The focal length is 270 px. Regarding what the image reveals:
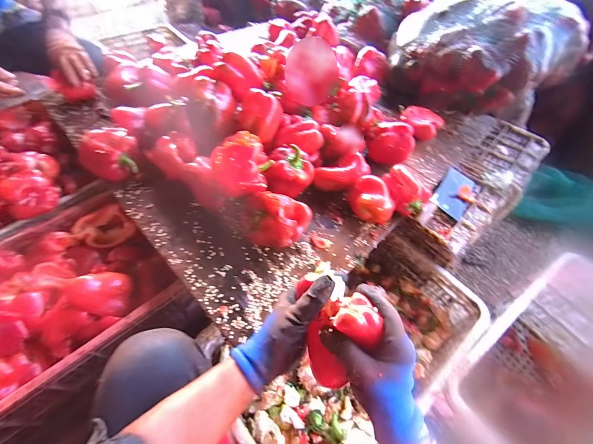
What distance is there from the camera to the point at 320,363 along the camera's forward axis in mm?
341

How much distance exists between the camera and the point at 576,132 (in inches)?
48.11

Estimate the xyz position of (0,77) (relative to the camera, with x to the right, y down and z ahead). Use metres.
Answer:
(-0.794, -0.389, 0.730)

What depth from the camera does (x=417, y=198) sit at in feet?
1.825

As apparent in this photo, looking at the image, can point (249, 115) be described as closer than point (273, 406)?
No

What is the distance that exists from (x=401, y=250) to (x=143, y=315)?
23.26 inches

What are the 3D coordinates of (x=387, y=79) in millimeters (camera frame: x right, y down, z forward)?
(296, -467, 890)

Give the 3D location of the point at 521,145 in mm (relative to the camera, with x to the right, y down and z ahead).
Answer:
(686, -235, 830)

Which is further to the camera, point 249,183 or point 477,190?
point 477,190

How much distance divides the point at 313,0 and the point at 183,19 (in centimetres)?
117.3

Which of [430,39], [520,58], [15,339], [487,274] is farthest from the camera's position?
[487,274]

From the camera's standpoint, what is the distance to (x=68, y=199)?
2.171 ft

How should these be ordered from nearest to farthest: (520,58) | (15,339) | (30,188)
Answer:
1. (15,339)
2. (30,188)
3. (520,58)

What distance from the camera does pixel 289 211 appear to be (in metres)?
0.502

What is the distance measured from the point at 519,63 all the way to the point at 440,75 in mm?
178

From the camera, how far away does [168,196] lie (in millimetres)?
604

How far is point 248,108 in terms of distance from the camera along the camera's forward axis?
571mm

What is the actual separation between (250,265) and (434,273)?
427 millimetres

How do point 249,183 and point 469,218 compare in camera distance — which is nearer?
point 249,183

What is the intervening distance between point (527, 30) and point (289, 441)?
3.529 ft

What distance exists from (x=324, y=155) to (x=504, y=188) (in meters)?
0.480

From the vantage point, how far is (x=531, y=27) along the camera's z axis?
692 mm

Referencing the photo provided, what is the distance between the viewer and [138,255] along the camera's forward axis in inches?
23.17
